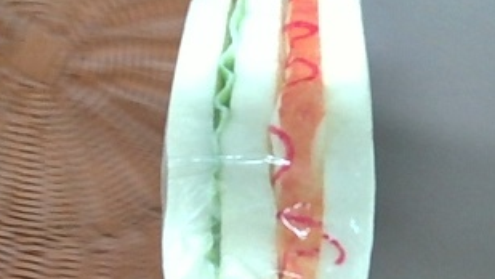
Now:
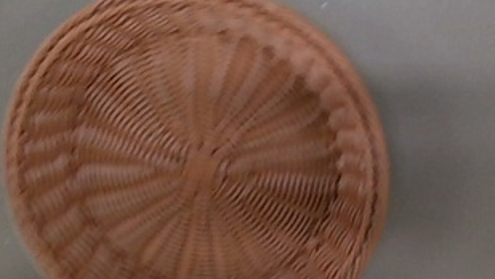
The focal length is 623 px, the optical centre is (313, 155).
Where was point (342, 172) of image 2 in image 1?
hidden
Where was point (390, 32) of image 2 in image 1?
out of view
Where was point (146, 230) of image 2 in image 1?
out of view
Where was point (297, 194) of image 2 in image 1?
hidden
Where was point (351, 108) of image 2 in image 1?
out of view
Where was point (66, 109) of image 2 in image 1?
out of view
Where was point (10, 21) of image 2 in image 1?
out of view
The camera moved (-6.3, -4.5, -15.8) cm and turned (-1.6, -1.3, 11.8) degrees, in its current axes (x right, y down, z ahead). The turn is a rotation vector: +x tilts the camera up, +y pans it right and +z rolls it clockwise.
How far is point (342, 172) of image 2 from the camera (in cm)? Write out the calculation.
Match in image 1: hidden, so can't triangulate
Depth ≈ 49.6 cm
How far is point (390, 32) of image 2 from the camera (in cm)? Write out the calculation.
Match in image 1: out of view, so can't triangulate
Depth ≈ 49.0 cm
